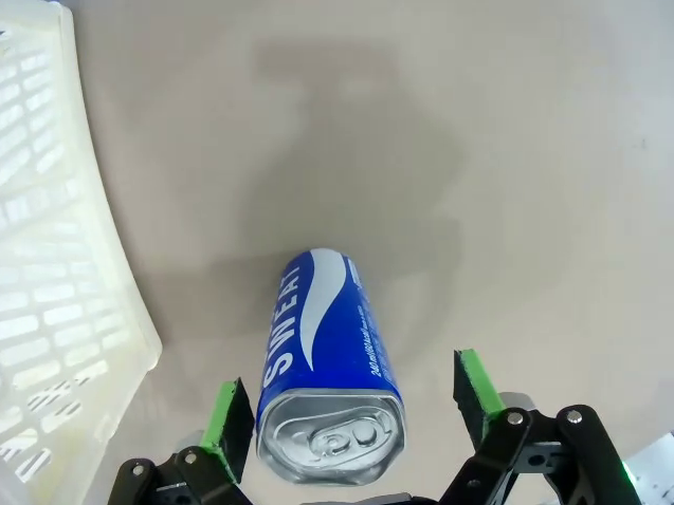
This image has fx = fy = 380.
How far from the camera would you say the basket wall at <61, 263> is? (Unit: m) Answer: 0.156
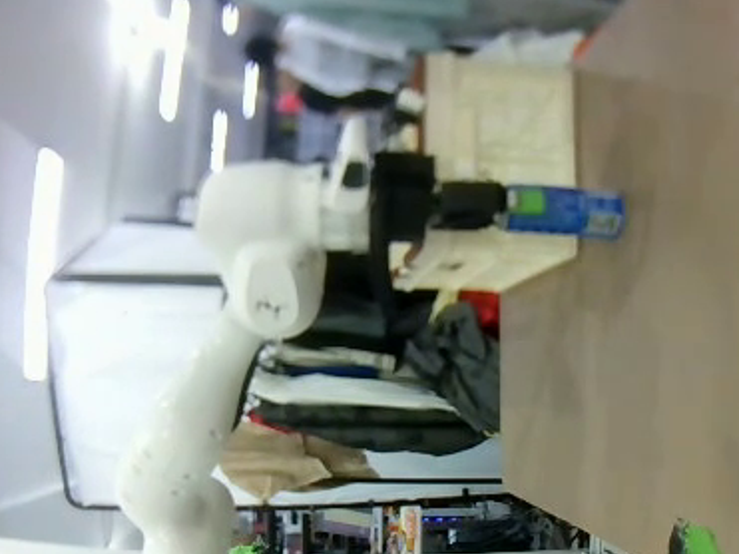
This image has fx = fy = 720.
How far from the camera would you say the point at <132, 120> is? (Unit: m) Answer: 4.004
